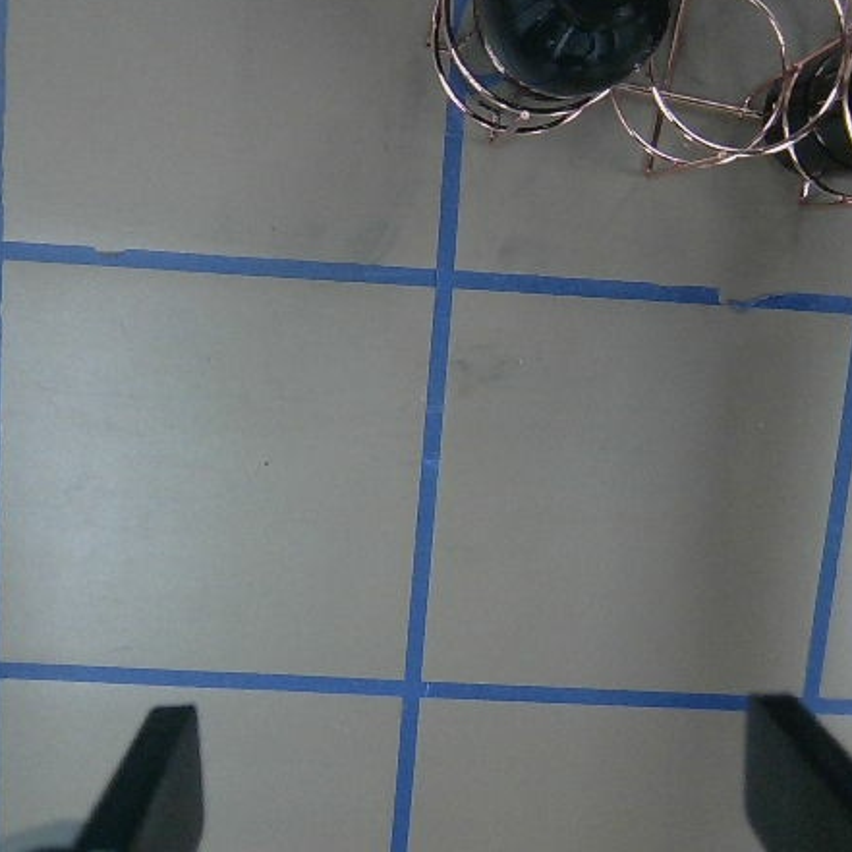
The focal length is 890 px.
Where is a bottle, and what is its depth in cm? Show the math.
Pixel: (574, 0)
Endpoints: (478, 11), (671, 11)
Size in the image = 671 - 478 = 193 px
Real size ≈ 6.9 cm
Depth = focal length · real size / size in the image = 890 · 6.9 / 193 = 31.8 cm
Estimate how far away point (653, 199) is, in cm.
48.9
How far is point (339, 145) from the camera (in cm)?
47.9
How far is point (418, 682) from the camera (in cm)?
52.4
